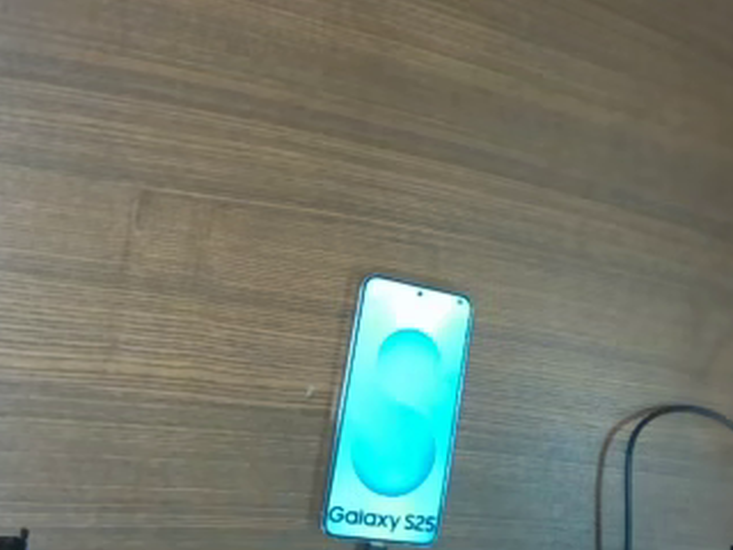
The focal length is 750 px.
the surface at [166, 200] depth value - 39.2 centimeters.
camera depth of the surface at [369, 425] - 40.9 centimeters.
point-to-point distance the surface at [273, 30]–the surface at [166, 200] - 11.4 centimeters.
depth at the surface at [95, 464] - 36.5 centimeters.
